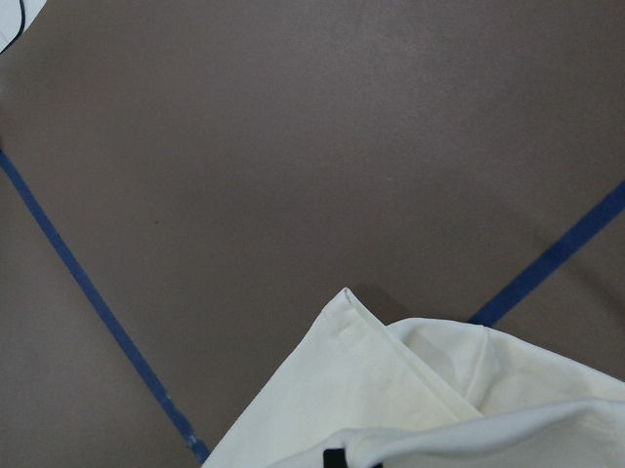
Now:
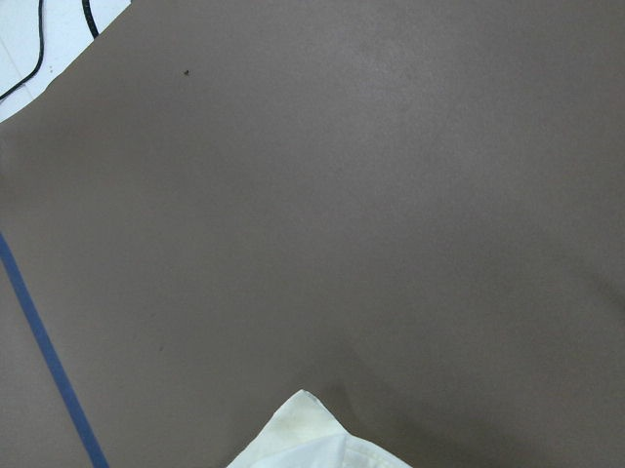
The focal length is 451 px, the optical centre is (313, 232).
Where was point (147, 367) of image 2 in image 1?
[148, 244]
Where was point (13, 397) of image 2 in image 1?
[36, 295]
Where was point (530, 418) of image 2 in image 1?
[463, 215]
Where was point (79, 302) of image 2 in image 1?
[83, 204]
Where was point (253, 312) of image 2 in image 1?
[230, 180]
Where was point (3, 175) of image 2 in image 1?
[4, 111]
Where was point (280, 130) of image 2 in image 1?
[236, 22]
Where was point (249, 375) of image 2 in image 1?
[233, 232]
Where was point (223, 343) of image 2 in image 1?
[208, 211]
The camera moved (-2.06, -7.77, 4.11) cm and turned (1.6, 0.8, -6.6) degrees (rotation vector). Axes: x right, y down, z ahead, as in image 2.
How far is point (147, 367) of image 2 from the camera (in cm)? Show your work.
Same point in image 1: (148, 244)
Lens distortion: small
Corrected for the turn = (148, 244) rotated by (-1.6, -0.8, 6.6) degrees = (140, 237)
Shift in y = 237 − 367 = -130 px
Pixels from centre = 237 − 232 = 5 px
Depth = (focal length × move down − pixels from centre × move ahead) ÷ shift = (451 × (-7.77) − 5 × 4.11) ÷ (-130) = (-3504.27 − 20.55) ÷ (-130) = -3524.82 ÷ (-130) = 27.1 cm
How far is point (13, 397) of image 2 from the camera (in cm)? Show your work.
Same point in image 1: (36, 295)
Lens distortion: small
Corrected for the turn = (36, 295) rotated by (-1.6, -0.8, 6.6) degrees = (20, 275)
Shift in y = 275 − 397 = -122 px
Pixels from centre = 275 − 232 = 43 px
Depth = (focal length × move down − pixels from centre × move ahead) ÷ shift = (451 × (-7.77) − 43 × 4.11) ÷ (-122) = (-3504.27 − 176.73) ÷ (-122) = -3681 ÷ (-122) = 30.2 cm
